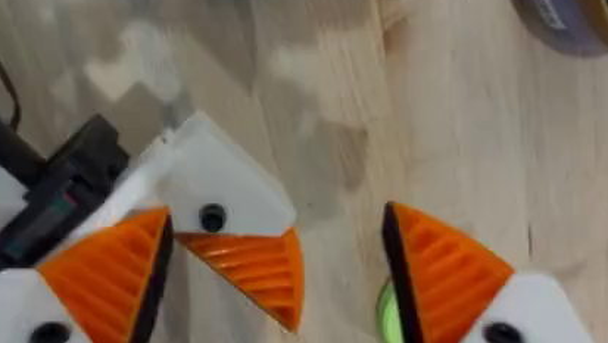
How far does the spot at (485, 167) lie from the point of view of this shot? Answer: Depth: 41.4 cm.
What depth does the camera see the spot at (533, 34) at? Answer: 38.9 cm or so.
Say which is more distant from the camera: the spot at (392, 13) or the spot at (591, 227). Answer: I think the spot at (591, 227).
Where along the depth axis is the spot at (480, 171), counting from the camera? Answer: About 41.4 cm from the camera.
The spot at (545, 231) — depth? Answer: It's roughly 44.0 cm from the lens.
